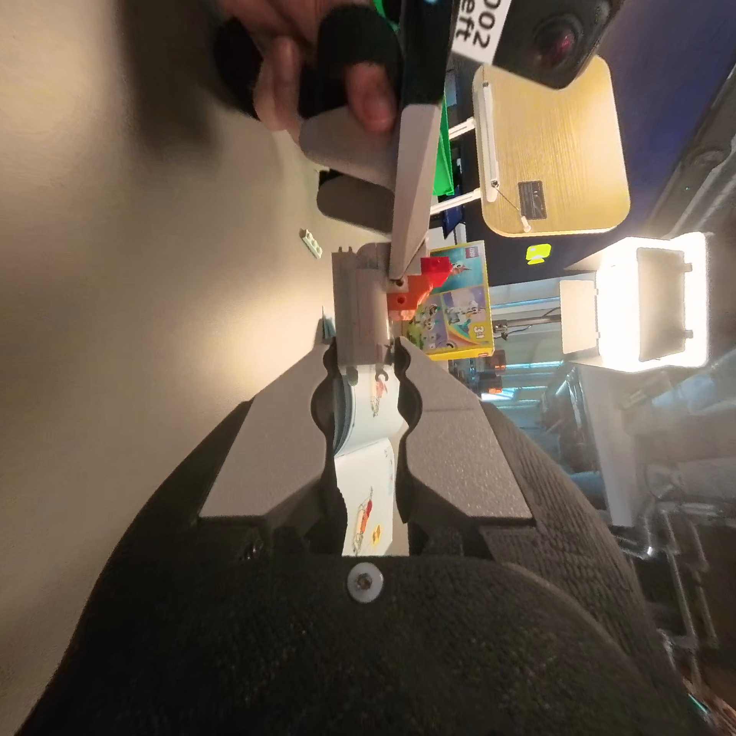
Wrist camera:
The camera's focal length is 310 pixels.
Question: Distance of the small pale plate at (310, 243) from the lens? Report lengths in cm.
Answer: It's 23.5 centimeters away.

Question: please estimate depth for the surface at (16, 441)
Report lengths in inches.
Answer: Roughly 3.2 inches.

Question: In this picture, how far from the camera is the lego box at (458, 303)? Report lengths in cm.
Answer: 50.5 centimeters or so.

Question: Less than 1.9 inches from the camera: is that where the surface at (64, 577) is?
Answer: No.

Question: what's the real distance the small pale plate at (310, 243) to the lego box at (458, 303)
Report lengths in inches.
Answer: roughly 13.0 inches

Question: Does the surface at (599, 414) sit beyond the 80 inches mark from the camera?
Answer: Yes.

